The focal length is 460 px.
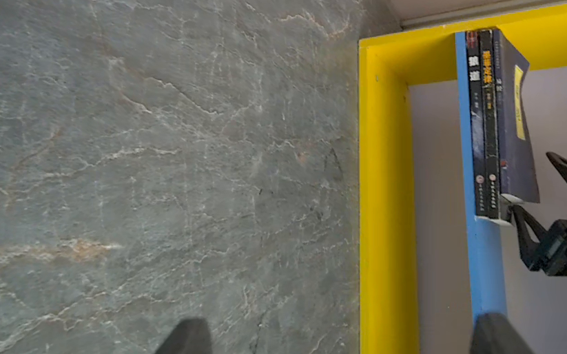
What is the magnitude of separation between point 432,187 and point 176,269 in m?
0.532

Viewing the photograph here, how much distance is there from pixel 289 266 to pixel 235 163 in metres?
0.119

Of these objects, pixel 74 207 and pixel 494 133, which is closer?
pixel 74 207

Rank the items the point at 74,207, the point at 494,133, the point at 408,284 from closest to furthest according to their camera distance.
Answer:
the point at 74,207, the point at 494,133, the point at 408,284

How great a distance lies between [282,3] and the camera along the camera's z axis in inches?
17.87

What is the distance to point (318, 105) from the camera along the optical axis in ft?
1.683

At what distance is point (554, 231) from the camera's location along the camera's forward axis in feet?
1.696

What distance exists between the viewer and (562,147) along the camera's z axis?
667 mm

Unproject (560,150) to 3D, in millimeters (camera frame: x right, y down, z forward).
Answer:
(420, -37, 669)

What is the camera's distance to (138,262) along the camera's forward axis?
310 mm

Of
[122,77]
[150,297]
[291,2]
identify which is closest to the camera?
[122,77]

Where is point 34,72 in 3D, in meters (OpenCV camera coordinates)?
(-0.128, -0.052, 0.249)

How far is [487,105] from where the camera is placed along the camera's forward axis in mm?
518

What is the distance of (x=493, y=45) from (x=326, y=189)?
0.257 m

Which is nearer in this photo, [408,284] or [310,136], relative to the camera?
[310,136]

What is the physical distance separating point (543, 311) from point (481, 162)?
0.943 ft

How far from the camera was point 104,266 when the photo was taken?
0.289m

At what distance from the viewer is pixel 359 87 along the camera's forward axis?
1.992ft

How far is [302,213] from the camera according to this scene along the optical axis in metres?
0.475

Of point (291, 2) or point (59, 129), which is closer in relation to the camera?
point (59, 129)

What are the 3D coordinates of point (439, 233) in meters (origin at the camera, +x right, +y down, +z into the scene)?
(0.253, 0.080, 0.749)

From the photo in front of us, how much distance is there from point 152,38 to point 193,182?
0.326 ft

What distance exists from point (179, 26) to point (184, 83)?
1.54 inches
